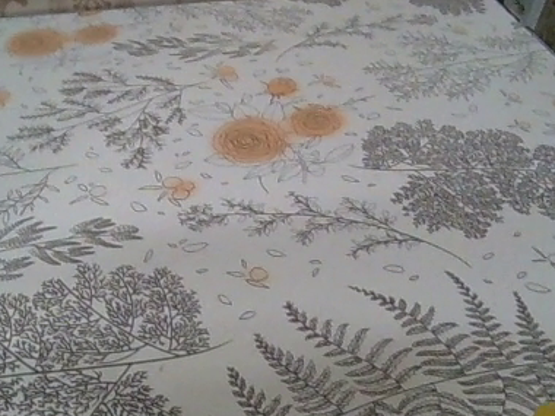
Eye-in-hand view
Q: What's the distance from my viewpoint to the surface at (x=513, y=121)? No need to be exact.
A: Approximately 13 in.
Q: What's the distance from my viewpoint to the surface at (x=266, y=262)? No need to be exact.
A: Approximately 10 in.
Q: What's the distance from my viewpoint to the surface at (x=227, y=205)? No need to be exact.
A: Approximately 11 in.
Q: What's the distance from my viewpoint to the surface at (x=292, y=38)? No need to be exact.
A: Approximately 16 in.
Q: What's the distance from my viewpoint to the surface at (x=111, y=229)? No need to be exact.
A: Approximately 10 in.
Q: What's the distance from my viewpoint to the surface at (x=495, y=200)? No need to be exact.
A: Approximately 11 in.
